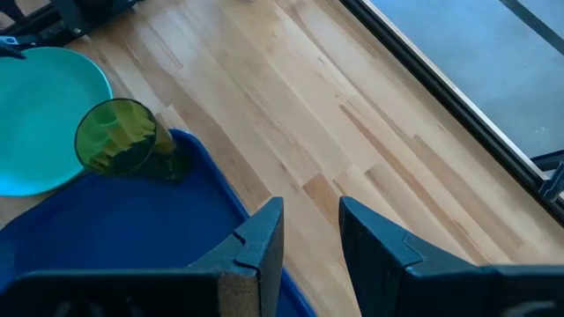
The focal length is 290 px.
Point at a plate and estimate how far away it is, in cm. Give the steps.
Location: (54, 84)
Edge pixels: (55, 47), (55, 187)
Size in pixels = 187 − 47 = 140 px
Physical size ≈ 23.9 cm
Depth = focal length × physical size ÷ size in pixels = 290 × 23.9 ÷ 140 = 49.5 cm
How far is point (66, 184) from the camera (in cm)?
45.4
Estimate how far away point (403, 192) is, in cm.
45.3
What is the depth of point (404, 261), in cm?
6.2
